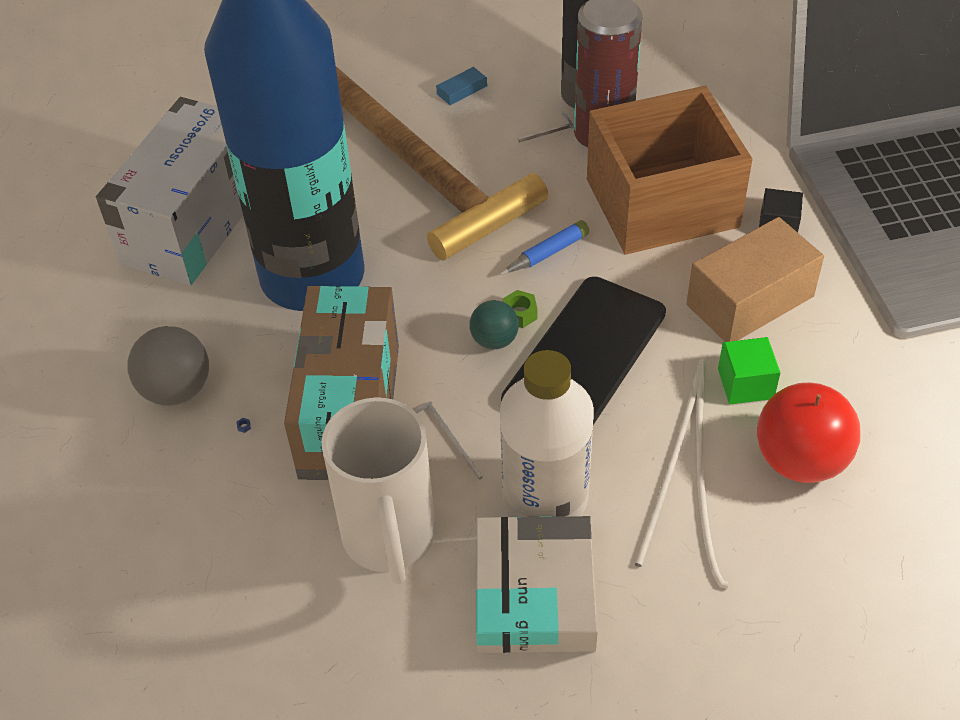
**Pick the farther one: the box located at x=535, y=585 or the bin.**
bin

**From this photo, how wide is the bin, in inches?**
6

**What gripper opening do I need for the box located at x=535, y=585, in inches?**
3

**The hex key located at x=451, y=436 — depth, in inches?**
38

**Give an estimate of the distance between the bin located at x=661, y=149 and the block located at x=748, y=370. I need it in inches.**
10

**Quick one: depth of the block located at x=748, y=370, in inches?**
38

